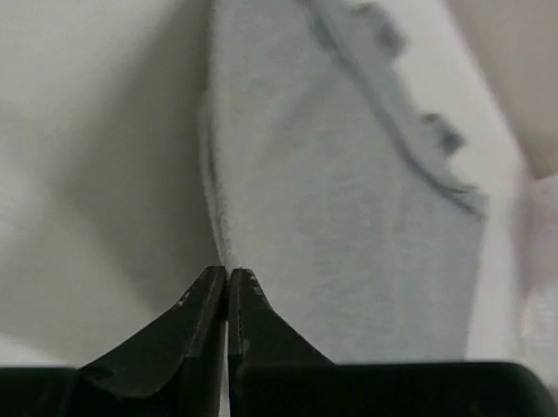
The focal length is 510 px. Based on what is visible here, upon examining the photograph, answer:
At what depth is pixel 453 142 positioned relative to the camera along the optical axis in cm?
53.1

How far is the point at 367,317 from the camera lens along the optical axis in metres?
0.375

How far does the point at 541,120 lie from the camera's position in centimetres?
73.6

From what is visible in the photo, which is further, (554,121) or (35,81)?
(554,121)

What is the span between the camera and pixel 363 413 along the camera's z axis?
3.2 cm

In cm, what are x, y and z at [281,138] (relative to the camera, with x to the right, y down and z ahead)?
(0.1, -4.3, 31.6)

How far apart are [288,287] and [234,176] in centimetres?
7.7

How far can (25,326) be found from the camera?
18.8 centimetres

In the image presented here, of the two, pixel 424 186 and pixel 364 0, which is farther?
pixel 424 186

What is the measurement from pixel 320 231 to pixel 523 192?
52.9 centimetres

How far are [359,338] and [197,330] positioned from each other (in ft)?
0.947

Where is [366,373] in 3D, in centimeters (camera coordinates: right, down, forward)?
(0.6, 1.1, 3.4)

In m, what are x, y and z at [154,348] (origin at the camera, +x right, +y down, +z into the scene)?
(-0.021, 0.024, 0.084)

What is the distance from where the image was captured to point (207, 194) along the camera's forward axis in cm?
26.6

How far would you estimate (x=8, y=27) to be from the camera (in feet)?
0.635

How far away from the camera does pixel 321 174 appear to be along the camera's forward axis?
13.57 inches

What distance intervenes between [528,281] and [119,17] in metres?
0.682

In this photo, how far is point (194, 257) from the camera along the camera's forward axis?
0.847 feet

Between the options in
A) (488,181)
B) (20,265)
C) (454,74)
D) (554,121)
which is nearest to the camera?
(20,265)

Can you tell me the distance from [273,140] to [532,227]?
1.952 feet

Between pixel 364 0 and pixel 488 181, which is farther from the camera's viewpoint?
pixel 488 181

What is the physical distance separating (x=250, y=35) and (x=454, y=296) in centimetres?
33.8

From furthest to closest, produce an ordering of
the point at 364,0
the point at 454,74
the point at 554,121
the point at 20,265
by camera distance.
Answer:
1. the point at 554,121
2. the point at 454,74
3. the point at 364,0
4. the point at 20,265
